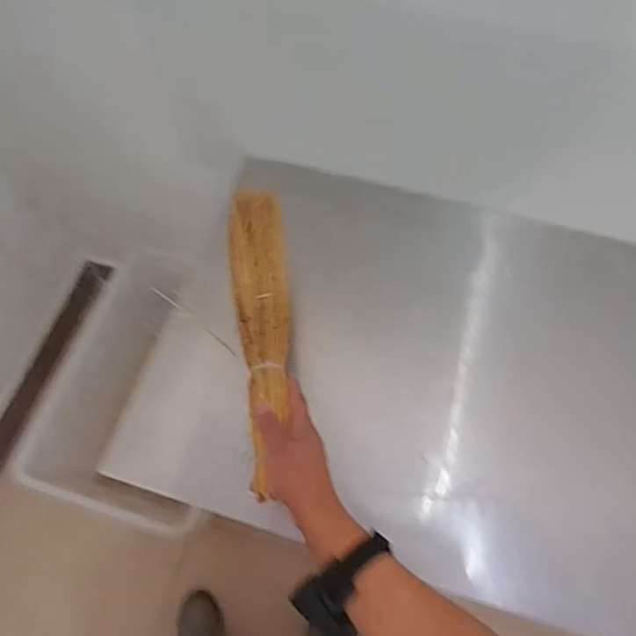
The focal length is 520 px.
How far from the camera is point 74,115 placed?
3.650 ft

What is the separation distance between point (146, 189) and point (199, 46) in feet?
1.13

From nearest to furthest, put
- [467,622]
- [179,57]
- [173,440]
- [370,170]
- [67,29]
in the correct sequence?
[467,622] → [173,440] → [67,29] → [179,57] → [370,170]

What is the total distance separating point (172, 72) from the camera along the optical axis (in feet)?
3.78

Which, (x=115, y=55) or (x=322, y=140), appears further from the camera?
(x=322, y=140)

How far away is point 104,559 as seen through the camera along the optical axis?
4.532 ft

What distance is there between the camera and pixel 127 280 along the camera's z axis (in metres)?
1.32

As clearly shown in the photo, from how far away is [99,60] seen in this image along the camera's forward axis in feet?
3.57

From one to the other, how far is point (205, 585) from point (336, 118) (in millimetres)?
1235

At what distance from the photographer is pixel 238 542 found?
138.7 cm

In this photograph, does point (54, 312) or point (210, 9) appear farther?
point (54, 312)

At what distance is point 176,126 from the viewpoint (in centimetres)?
121.2

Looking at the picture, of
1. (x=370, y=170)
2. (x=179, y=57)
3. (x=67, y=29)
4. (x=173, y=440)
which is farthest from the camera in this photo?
(x=370, y=170)

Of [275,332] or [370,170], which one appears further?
[370,170]

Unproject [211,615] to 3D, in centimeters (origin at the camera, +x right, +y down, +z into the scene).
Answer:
(-27.2, 75.7, 131.5)

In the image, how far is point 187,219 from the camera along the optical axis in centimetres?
130.0

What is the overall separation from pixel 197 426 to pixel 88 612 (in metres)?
0.91

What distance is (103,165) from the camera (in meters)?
1.19

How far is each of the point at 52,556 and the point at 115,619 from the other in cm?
24.1

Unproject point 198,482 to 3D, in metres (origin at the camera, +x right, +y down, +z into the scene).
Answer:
(-0.180, 0.248, 0.777)

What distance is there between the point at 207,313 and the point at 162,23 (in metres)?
0.69

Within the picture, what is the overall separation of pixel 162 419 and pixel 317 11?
0.92 meters

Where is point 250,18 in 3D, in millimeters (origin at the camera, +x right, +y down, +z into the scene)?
(-148, -659, 1138)
